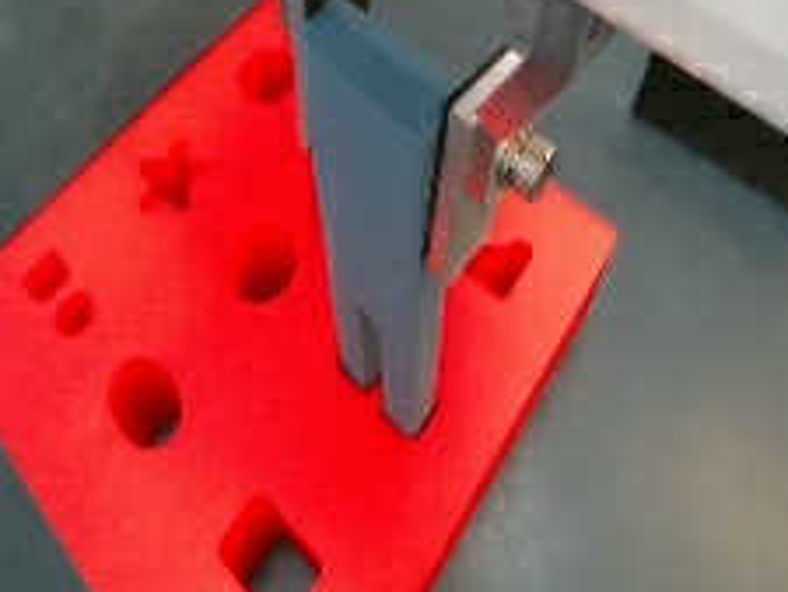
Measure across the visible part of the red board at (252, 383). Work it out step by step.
Physical span ~ 23.5 cm
Edge pixels: (22, 232), (464, 523)
Span in the image = sqrt((464 - 22)**2 + (523 - 232)**2) = 529 px
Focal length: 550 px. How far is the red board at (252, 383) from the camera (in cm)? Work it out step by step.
Depth = focal length * physical span / span in the image = 550 * 23.5 / 529 = 24.4 cm
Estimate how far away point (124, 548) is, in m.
0.206
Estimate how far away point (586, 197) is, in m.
0.323
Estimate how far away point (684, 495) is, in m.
0.249
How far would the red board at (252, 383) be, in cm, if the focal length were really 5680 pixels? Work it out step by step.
Depth = focal length * physical span / span in the image = 5680 * 23.5 / 529 = 252.3 cm
